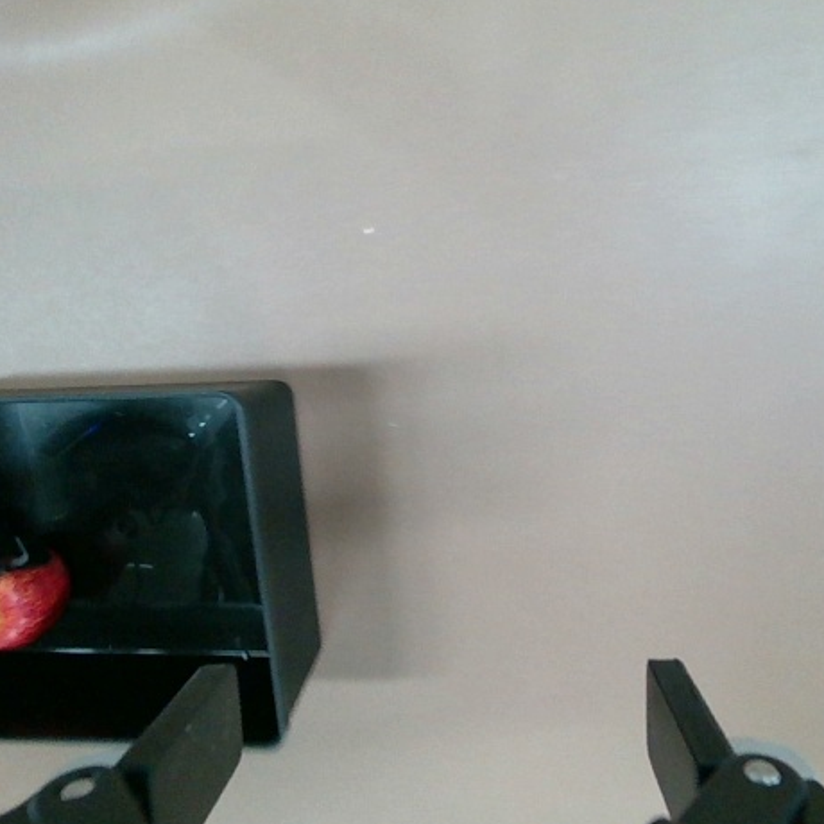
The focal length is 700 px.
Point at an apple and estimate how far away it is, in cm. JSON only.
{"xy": [9, 609], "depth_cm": 49.3}
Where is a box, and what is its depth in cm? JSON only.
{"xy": [160, 488], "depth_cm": 51.5}
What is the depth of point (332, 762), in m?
0.578
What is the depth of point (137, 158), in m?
0.486
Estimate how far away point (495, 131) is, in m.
0.454
